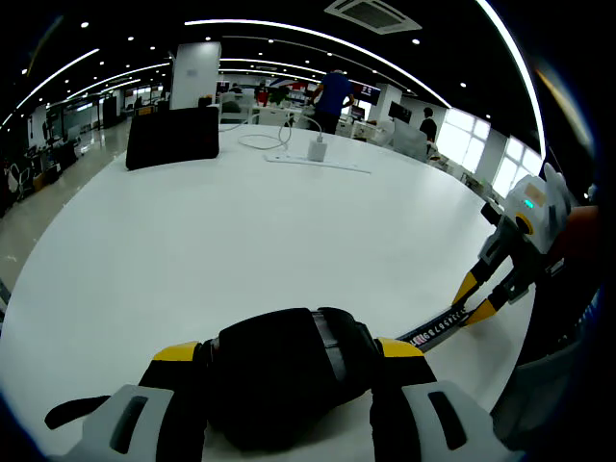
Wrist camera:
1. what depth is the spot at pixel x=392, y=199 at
0.412 m.
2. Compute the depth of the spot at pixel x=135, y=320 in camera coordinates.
0.121 m.
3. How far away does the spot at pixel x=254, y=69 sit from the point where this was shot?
4.557 m.
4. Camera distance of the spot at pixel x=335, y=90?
2.367 m.
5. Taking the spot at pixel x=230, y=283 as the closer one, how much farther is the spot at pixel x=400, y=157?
0.833 m.
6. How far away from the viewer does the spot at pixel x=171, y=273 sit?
0.167 m.
